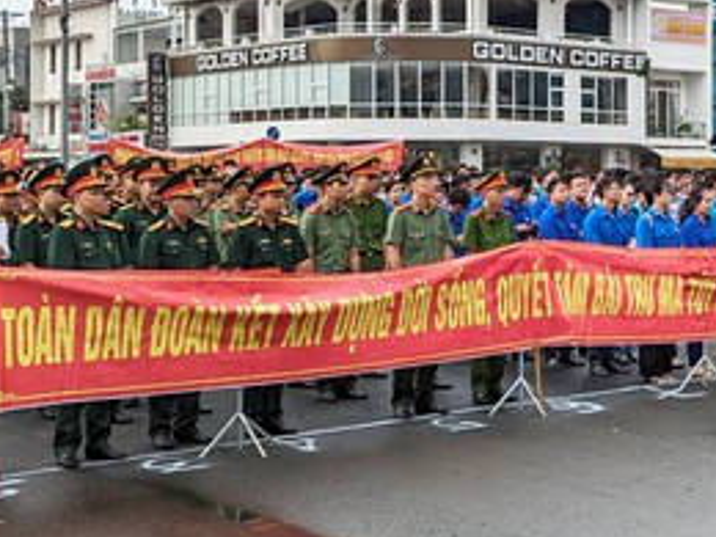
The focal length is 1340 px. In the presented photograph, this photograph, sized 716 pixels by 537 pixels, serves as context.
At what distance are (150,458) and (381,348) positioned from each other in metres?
1.86

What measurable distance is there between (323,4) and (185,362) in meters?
55.3

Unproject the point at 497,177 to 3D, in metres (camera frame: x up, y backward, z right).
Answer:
(0.82, -12.06, 1.26)

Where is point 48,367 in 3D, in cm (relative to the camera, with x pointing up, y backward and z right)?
(-61, -864, -191)

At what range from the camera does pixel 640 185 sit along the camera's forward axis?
14.8 metres

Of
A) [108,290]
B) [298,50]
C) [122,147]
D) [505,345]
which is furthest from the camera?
[298,50]

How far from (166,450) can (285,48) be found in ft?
160

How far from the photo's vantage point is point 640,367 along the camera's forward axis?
12425 millimetres

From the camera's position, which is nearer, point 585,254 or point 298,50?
point 585,254

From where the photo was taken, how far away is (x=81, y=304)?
8.78 meters

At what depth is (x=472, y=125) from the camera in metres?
53.9

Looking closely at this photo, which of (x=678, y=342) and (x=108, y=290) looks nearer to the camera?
(x=108, y=290)

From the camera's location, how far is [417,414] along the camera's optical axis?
1078 cm

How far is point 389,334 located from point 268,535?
294 centimetres

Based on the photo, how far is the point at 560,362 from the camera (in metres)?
13.5

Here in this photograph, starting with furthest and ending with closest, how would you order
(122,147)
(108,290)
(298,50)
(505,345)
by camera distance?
(298,50) > (122,147) > (505,345) > (108,290)

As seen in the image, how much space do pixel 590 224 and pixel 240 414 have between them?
5.07 metres

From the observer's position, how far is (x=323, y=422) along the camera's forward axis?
1055 cm

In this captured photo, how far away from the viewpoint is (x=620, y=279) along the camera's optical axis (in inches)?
448

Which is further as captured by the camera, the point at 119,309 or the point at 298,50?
the point at 298,50

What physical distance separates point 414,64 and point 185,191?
45086mm

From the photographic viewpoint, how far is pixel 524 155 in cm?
5642

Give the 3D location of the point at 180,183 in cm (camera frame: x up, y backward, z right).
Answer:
(66, -1038, -134)
